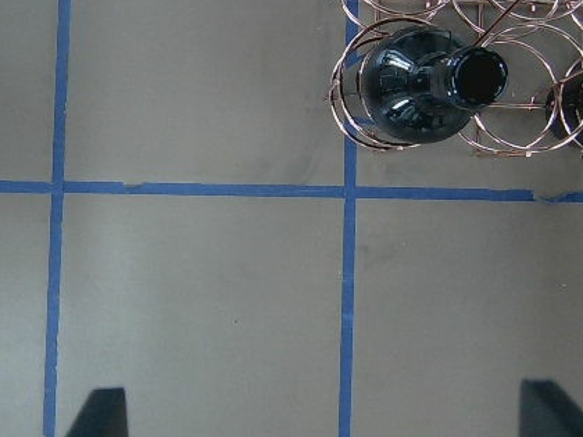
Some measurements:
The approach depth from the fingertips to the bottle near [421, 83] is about 204mm.
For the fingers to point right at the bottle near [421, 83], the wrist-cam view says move up.
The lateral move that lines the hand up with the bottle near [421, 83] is 70mm right.
